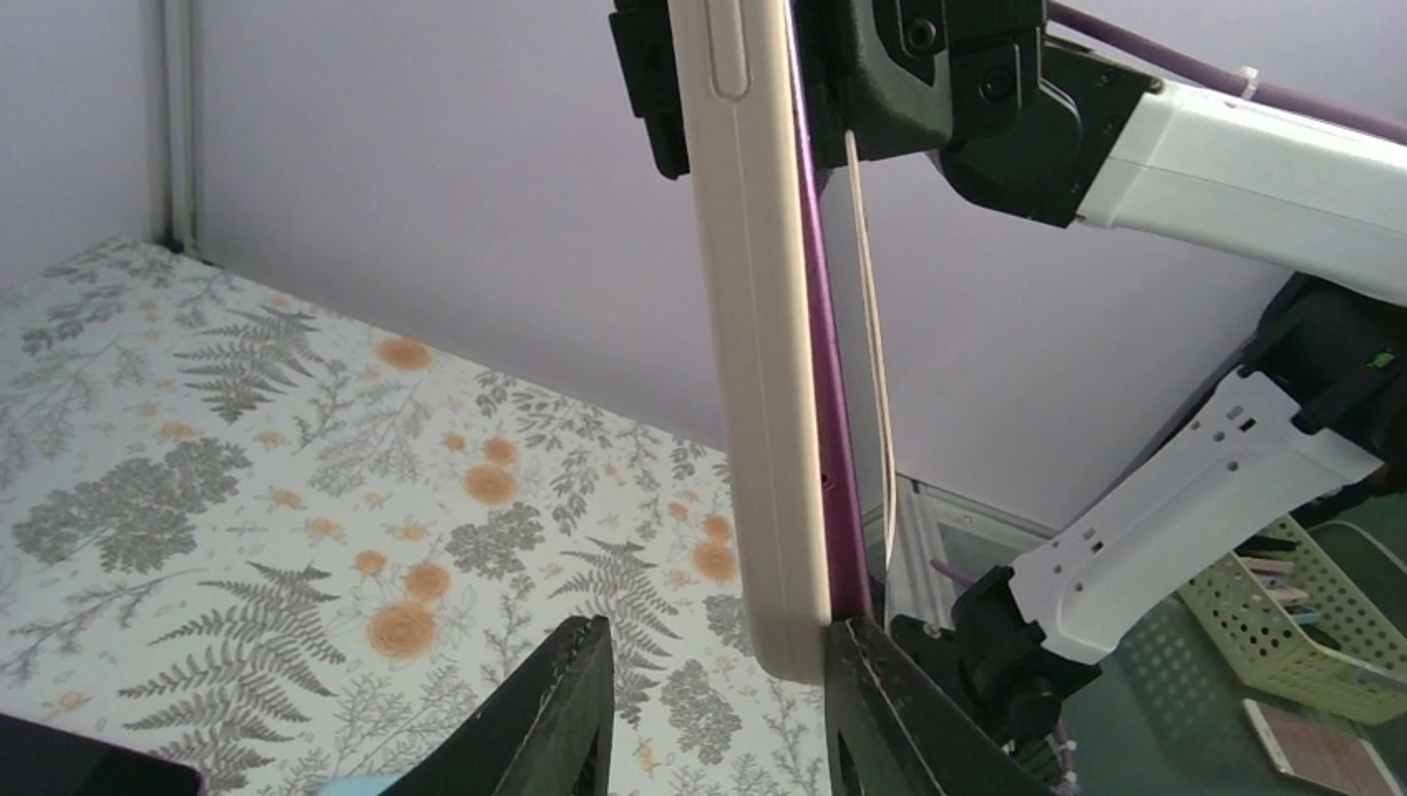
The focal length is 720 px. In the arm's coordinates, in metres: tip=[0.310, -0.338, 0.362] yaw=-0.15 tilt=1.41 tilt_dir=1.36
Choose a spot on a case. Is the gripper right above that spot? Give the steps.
Case: pixel (754, 332)
Spot straight below the gripper: (720, 655)
Gap right in the picture: about -0.010 m, after correcting for the viewing angle (in raw pixels, the point is right of the landing spot)
Gap up in the picture: about 0.015 m
Picture right, in the arm's axes = (cos(yaw), sin(yaw)) = (cos(-0.15), sin(-0.15)) = (0.989, -0.149)
Picture up, in the arm's axes = (-sin(yaw), cos(yaw)) = (0.149, 0.989)
Move = gap right * picture right + gap up * picture up = -0.010 * (0.989, -0.149) + 0.015 * (0.149, 0.989) = (-0.008, 0.016) m
New position = tip + move = (0.310, -0.338) + (-0.008, 0.016) = (0.302, -0.322) m
Distance to move = sqrt((-0.008)^2 + 0.016^2) = 0.018 m
Lined up (within 0.02 m)? 0.018 < 0.02, so yes
